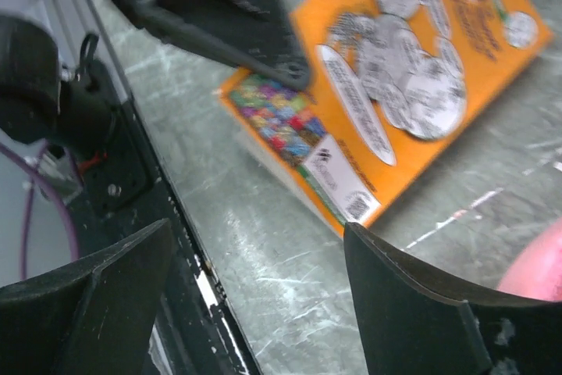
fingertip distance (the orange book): 14.1 centimeters
